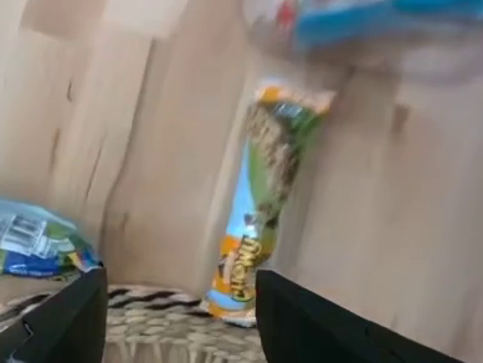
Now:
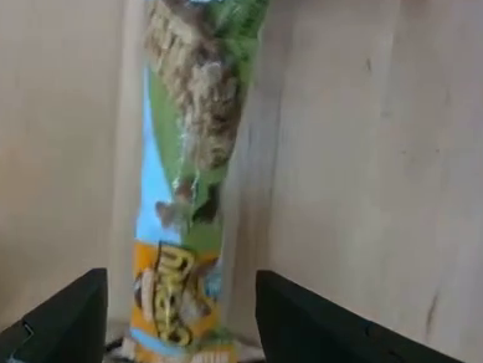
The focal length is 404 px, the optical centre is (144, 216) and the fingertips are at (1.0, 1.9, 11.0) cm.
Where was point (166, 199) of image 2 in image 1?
[251, 212]
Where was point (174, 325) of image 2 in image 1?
[242, 286]
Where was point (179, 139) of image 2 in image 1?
[264, 181]
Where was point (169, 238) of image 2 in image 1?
[249, 234]
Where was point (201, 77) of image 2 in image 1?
[281, 151]
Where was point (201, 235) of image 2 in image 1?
[267, 235]
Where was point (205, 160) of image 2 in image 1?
[277, 194]
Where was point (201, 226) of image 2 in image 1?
[268, 230]
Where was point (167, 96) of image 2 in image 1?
[259, 157]
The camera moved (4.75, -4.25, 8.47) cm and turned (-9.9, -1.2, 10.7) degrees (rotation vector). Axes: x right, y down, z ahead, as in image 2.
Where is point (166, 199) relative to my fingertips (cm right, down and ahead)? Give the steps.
Same point in image 1: (251, 212)
Lens distortion: small
With the camera's turn undone = (251, 212) rotated by (9.9, 1.2, -10.7) degrees = (253, 120)
Parallax in x = 253 - 166 = 87 px
Pixels from centre = 253 - 144 = 109 px
Depth = (focal length · move right - pixels from centre · move ahead) / parallax = (404 · 4.75 - 109 · 8.47) / 87 = (1919 - 923.23) / 87 = 995.77 / 87 = 11.4 cm
Right of the camera = (x - centre x) · depth / focal length = (166 - 144) · 11.4 / 404 = 0.6 cm
Down from the camera = (y - centre y) · depth / focal length = (199 - 216) · 11.4 / 404 = -0.5 cm
Offset = (right, down, depth) - fingertips = (0.6, -0.5, 11.4) - (1.0, 1.9, 11.0) = (-0.4, -2.4, 0.4) cm
Between the fingers? no
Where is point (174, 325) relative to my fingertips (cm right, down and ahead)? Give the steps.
Same point in image 1: (242, 286)
Lens distortion: small
With the camera's turn undone = (242, 286) rotated by (9.9, 1.2, -10.7) degrees = (255, 196)
Parallax in y = 196 - 325 = -129 px
Pixels from centre = 196 - 216 = -20 px
Depth = (focal length · move down - pixels from centre · move ahead) / parallax = (404 · (-4.25) - (-20) · 8.47) / (-129) = (-1717 - (-169.4)) / (-129) = -1547.6 / (-129) = 12.0 cm
Right of the camera = (x - centre x) · depth / focal length = (174 - 144) · 12.0 / 404 = 0.9 cm
Down from the camera = (y - centre y) · depth / focal length = (325 - 216) · 12.0 / 404 = 3.2 cm
Offset = (right, down, depth) - fingertips = (0.9, 3.2, 12.0) - (1.0, 1.9, 11.0) = (-0.1, 1.3, 1.0) cm
Between the fingers? maybe
